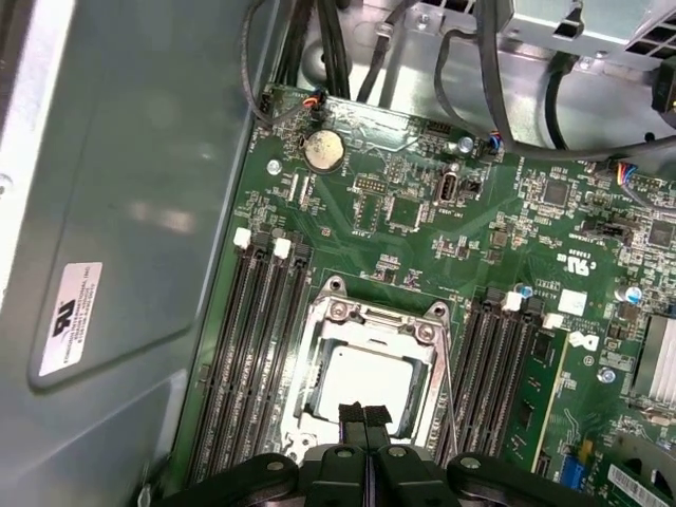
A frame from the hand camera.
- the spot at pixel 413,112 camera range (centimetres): 23.2
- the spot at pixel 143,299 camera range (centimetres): 15.2
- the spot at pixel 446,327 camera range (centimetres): 21.6
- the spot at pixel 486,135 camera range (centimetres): 20.7
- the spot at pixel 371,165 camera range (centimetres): 21.9
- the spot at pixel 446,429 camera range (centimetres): 21.7
